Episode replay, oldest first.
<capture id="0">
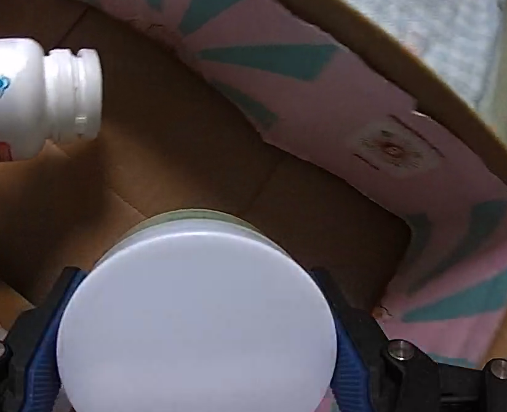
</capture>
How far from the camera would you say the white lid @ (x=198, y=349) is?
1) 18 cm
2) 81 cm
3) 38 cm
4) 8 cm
4)

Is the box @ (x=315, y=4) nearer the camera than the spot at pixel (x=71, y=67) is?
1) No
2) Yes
2)

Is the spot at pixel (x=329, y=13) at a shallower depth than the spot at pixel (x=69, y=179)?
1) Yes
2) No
1)

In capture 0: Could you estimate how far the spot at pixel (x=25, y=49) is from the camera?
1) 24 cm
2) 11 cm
2)

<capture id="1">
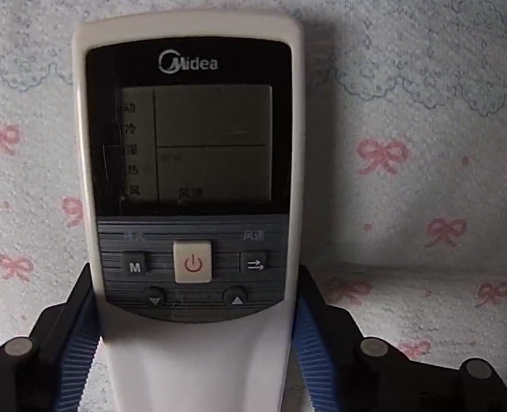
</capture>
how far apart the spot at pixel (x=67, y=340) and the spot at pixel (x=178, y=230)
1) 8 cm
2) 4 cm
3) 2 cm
2)

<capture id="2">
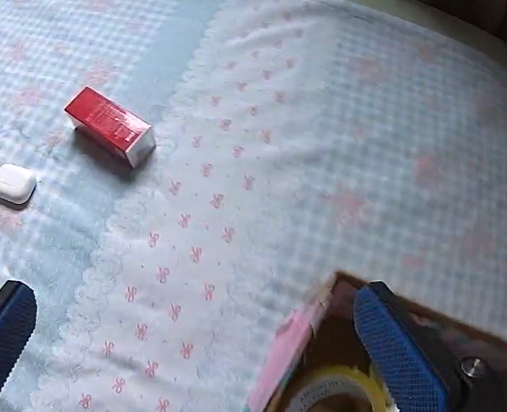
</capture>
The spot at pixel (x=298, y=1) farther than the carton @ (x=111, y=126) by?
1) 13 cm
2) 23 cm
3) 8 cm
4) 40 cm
1)

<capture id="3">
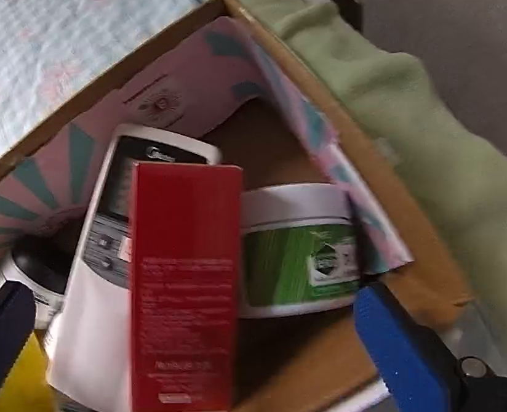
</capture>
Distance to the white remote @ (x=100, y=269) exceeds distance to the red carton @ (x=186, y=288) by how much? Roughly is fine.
4 cm

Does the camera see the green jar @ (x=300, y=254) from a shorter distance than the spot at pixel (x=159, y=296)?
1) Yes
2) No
2)

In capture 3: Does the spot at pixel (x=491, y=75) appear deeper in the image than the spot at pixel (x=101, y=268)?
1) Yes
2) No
1)

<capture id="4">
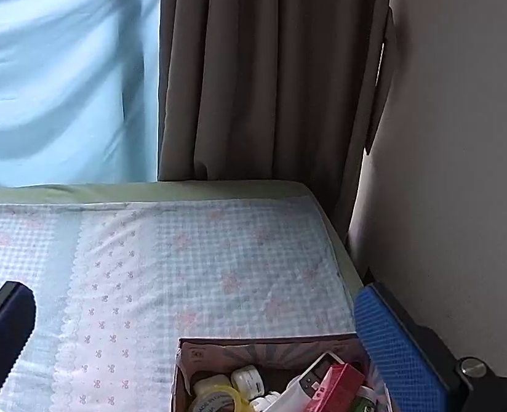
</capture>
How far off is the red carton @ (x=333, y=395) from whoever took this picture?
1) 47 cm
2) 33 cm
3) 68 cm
1)

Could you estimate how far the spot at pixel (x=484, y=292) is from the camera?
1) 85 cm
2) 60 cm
2)

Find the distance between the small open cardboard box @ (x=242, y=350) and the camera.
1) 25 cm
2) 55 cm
2)

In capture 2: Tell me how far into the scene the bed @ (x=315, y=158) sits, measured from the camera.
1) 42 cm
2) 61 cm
1)

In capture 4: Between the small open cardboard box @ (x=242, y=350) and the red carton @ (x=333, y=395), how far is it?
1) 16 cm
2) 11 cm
1)

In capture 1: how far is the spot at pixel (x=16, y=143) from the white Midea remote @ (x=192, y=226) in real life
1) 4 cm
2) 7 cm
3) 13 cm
2)

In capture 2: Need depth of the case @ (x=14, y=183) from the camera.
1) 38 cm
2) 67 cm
1)

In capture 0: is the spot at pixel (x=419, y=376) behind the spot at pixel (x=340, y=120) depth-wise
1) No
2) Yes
1)

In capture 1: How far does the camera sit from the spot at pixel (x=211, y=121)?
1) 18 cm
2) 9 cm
2)

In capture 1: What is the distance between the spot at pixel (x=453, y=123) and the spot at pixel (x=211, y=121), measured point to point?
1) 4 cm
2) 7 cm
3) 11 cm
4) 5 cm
2)

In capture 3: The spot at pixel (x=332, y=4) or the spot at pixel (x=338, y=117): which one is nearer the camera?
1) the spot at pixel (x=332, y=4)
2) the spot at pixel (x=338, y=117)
2)

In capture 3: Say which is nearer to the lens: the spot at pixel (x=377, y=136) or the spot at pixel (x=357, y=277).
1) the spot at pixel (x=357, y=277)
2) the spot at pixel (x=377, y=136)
1)

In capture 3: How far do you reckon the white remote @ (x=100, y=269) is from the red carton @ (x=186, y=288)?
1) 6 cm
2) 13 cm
1)

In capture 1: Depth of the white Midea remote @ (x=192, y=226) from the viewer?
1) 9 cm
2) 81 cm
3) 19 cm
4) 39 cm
1)

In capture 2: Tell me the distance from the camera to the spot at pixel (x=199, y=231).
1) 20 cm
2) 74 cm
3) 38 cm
3)

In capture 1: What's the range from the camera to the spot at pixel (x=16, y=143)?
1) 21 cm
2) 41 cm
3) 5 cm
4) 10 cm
4)

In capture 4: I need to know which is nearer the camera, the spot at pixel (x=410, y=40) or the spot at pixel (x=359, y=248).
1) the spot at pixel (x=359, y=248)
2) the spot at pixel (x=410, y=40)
2)

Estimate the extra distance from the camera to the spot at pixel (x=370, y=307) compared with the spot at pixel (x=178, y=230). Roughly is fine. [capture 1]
3 cm

